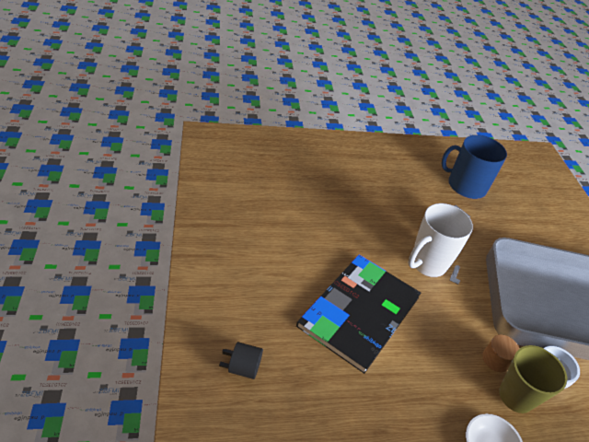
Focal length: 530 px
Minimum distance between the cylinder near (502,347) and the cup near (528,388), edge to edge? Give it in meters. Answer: 0.009
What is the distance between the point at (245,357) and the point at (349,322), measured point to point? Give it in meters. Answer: 0.187
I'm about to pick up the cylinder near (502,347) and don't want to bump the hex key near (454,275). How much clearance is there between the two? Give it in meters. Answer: 0.130
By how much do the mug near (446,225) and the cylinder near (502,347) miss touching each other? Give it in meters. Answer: 0.152
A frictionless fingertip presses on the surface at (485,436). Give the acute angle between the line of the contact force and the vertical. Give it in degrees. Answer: 2
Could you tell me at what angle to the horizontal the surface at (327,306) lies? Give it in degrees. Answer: 0
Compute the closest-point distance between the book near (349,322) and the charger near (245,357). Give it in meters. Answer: 0.080
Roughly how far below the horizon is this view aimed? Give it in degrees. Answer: 45
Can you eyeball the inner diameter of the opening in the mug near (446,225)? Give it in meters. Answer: 0.082
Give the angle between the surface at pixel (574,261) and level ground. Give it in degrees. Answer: 89
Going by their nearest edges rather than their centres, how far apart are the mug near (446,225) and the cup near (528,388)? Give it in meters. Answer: 0.198
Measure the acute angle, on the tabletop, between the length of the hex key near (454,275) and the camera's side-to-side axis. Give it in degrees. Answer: 62
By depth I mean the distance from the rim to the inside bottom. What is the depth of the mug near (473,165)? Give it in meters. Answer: 0.096
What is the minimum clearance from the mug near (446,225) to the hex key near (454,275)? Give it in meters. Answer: 0.011
